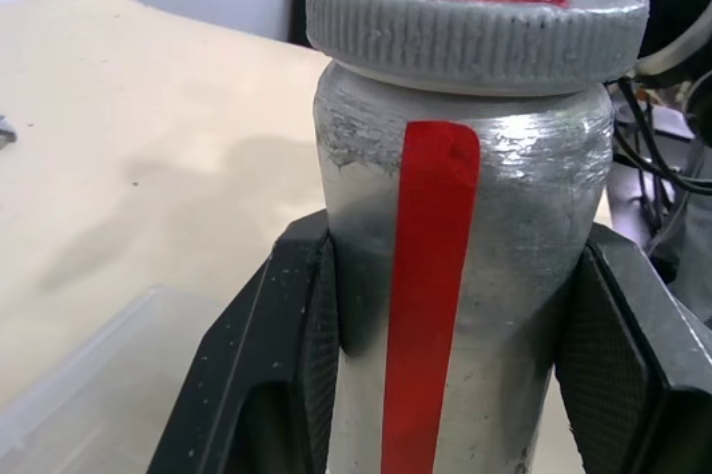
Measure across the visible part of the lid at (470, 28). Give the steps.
Real size ≈ 4.3 cm
Opposite edges: (306, 13), (639, 44)
Apparent size = √((639 - 306)² + (44 - 13)²) = 334 px
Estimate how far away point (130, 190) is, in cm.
35.8
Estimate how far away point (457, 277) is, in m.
0.069
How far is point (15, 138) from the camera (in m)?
0.381
